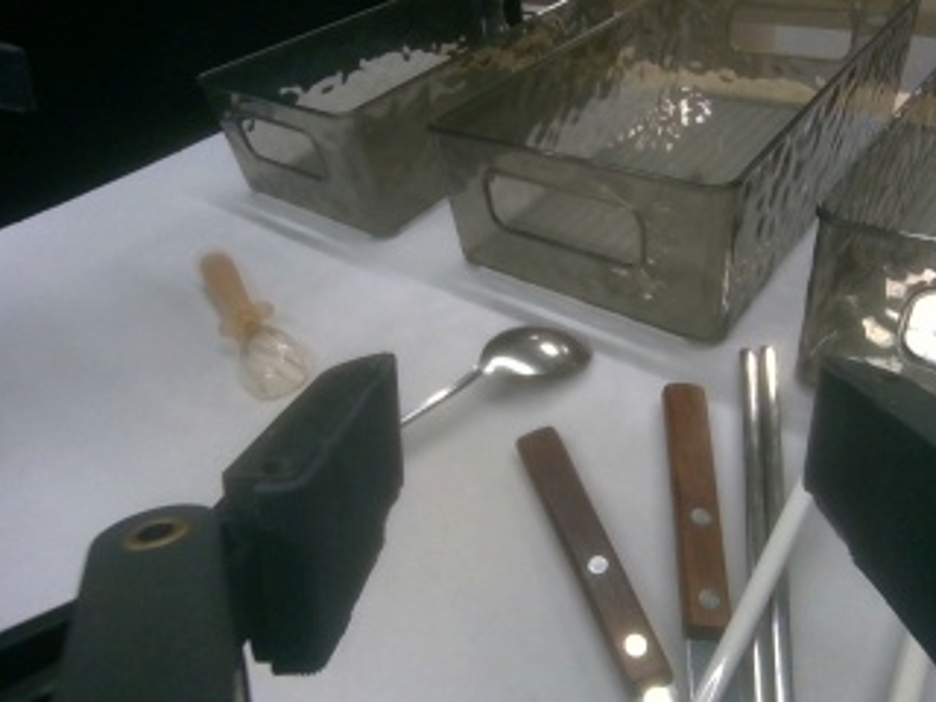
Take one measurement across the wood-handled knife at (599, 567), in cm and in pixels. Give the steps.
True size ≈ 1.4 cm
Opposite edges: (576, 578), (619, 559)
Apparent size = √((619 - 576)² + (578 - 559)²) = 47 px
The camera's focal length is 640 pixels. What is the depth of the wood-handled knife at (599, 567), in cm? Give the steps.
Distance = focal length × true size / apparent size = 640 × 1.4 / 47 = 19.1 cm
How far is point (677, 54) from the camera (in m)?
0.457
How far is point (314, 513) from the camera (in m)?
0.068
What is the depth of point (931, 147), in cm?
32.5
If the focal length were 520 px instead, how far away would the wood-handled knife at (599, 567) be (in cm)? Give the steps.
Distance = focal length × true size / apparent size = 520 × 1.4 / 47 = 15.5 cm
